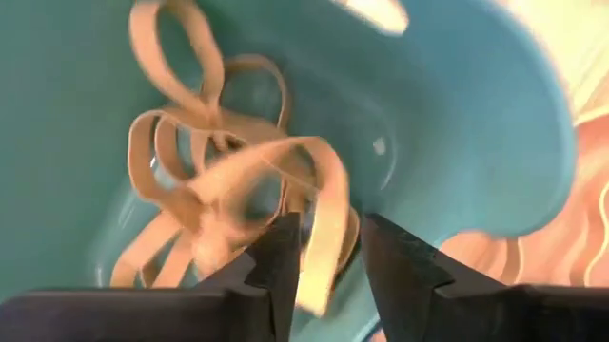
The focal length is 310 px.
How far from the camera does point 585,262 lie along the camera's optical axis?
0.18m

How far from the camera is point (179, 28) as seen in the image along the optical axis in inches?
6.43

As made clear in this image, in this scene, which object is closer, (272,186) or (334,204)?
(334,204)

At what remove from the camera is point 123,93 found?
167 millimetres

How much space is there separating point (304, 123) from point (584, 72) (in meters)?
0.17

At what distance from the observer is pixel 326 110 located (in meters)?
0.19

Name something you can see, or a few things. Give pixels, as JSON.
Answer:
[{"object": "blurred tan rubber band", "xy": [319, 241]}]

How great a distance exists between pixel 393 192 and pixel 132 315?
17.4cm

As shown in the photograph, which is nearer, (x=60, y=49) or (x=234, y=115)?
(x=60, y=49)

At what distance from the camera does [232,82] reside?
19.6 cm

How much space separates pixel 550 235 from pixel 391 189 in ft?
0.33

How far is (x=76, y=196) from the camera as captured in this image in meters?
0.19

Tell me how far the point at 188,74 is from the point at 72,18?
0.06m

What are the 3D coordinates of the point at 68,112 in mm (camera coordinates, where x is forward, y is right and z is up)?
(149, -117, 30)

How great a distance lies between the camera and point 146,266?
0.21 meters

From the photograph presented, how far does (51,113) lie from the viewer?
5.62 inches

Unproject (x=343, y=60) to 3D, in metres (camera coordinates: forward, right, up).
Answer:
(0.169, 0.021, 0.062)
